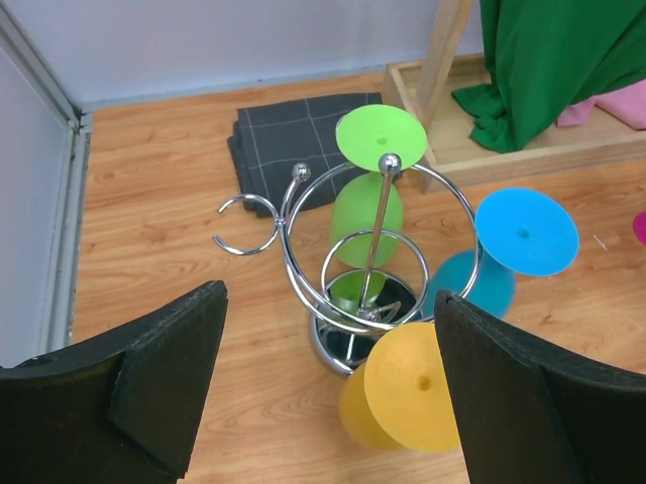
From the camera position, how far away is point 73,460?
0.220ft

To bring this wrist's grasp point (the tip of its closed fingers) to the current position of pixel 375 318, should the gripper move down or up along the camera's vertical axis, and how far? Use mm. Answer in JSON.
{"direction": "down", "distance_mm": 67}

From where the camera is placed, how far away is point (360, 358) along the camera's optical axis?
0.468 metres

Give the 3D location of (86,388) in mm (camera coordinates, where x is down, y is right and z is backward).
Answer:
(25, -42, -67)

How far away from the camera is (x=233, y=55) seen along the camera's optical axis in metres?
0.676

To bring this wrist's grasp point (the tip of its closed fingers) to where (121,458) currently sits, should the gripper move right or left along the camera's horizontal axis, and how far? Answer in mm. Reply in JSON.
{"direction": "left", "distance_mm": 41}

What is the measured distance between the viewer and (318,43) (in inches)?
27.14

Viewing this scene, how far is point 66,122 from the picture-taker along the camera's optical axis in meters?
0.670

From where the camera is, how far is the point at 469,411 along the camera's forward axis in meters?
0.110

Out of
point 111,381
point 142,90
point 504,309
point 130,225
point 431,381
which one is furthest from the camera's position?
point 142,90

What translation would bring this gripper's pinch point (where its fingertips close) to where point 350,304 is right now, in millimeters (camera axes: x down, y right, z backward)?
(55, 28, -347)

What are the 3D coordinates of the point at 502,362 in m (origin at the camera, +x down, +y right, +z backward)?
(0.027, 0.040, -0.090)

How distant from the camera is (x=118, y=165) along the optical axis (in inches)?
24.09

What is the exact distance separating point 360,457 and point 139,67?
0.679 m

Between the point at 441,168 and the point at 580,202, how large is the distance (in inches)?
9.13

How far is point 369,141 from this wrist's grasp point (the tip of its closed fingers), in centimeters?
21.0

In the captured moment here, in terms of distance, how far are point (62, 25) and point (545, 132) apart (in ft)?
2.538

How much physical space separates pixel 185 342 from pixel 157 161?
57.8 cm

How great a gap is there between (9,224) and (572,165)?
805 millimetres

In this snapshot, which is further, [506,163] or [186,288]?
[506,163]

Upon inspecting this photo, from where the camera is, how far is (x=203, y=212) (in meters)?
0.575

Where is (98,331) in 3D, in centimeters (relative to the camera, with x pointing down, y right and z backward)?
(10.8, -29.0, -49.0)

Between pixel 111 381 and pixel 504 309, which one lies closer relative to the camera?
pixel 111 381

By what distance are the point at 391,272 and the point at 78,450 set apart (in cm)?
48.4

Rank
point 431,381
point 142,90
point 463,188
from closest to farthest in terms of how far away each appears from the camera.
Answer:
point 431,381 < point 463,188 < point 142,90

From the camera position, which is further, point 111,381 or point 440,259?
point 440,259

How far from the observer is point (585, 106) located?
66.2 cm
